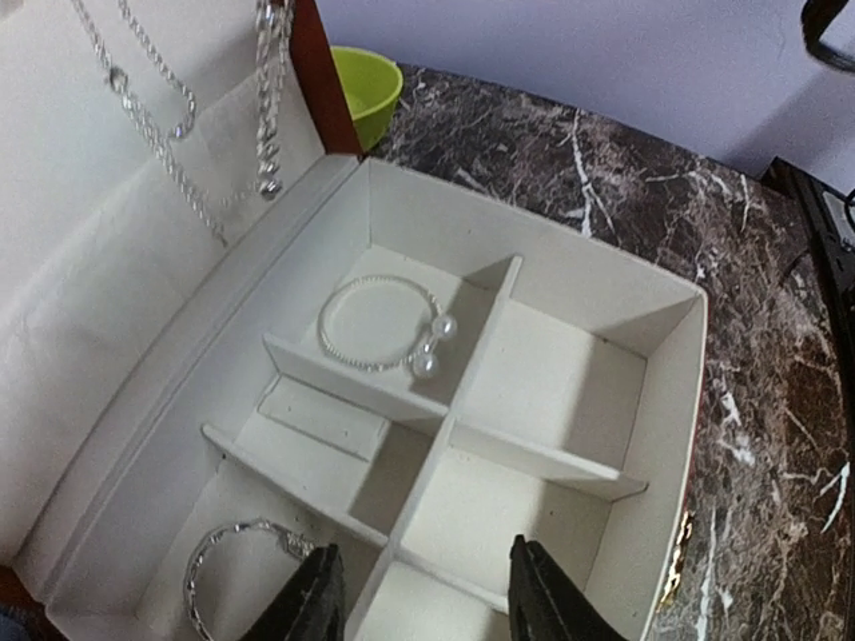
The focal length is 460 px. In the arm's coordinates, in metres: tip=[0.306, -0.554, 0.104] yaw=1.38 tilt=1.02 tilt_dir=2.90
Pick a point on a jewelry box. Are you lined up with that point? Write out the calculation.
Jewelry box: pixel (551, 430)
Going straight down, the gripper lands at: (409, 579)
Gap right in the picture: about 0.062 m
Gap up in the picture: about 0.062 m
Picture right, in the arm's axes = (cos(yaw), sin(yaw)) = (cos(1.38), sin(1.38)) = (0.190, 0.982)
Picture up, in the arm's axes = (-sin(yaw), cos(yaw)) = (-0.982, 0.190)
Move = gap right * picture right + gap up * picture up = 0.062 * (0.190, 0.982) + 0.062 * (-0.982, 0.190) = (-0.049, 0.073) m
New position = tip + move = (0.306, -0.554) + (-0.049, 0.073) = (0.257, -0.481) m
Distance to move = sqrt((-0.049)^2 + 0.073^2) = 0.088 m
Lined up (within 0.02 m)? 0.088 >= 0.02, so no
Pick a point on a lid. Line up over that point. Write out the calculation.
Lid: pixel (104, 250)
Going straight down, the gripper lands at: (409, 579)
Gap right in the picture: about -0.101 m
Gap up in the picture: about 0.080 m
Picture right, in the arm's axes = (cos(yaw), sin(yaw)) = (cos(1.38), sin(1.38)) = (0.190, 0.982)
Picture up, in the arm's axes = (-sin(yaw), cos(yaw)) = (-0.982, 0.190)
Move = gap right * picture right + gap up * picture up = -0.101 * (0.190, 0.982) + 0.080 * (-0.982, 0.190) = (-0.098, -0.084) m
New position = tip + move = (0.306, -0.554) + (-0.098, -0.084) = (0.208, -0.638) m
Distance to move = sqrt((-0.098)^2 + (-0.084)^2) = 0.129 m
Lined up before the move (within 0.02 m)? 0.129 >= 0.02, so no
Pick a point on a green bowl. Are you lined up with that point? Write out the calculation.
Green bowl: pixel (372, 80)
Going straight down, the gripper lands at: (409, 579)
Gap right in the picture: about -0.029 m
Gap up in the picture: about 0.297 m
Picture right, in the arm's axes = (cos(yaw), sin(yaw)) = (cos(1.38), sin(1.38)) = (0.190, 0.982)
Picture up, in the arm's axes = (-sin(yaw), cos(yaw)) = (-0.982, 0.190)
Move = gap right * picture right + gap up * picture up = -0.029 * (0.190, 0.982) + 0.297 * (-0.982, 0.190) = (-0.297, 0.028) m
New position = tip + move = (0.306, -0.554) + (-0.297, 0.028) = (0.009, -0.526) m
Distance to move = sqrt((-0.297)^2 + 0.028^2) = 0.298 m
Lined up (within 0.02 m)? 0.298 >= 0.02, so no
